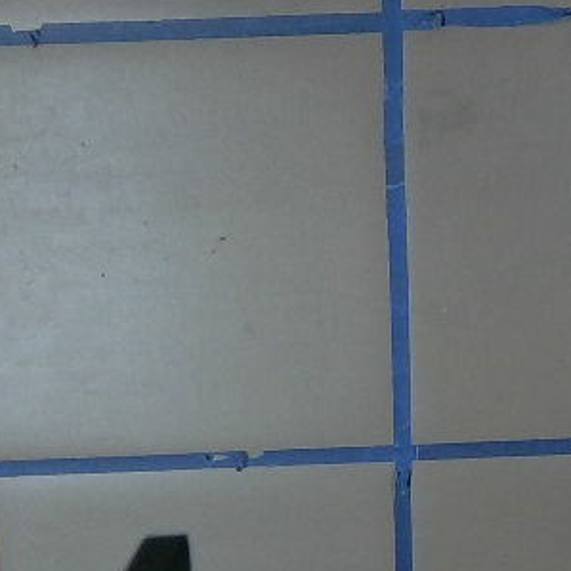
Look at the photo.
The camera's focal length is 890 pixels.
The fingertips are 31.6 cm off the table.
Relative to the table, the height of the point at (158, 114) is 0.0 cm.
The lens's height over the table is 45.6 cm.
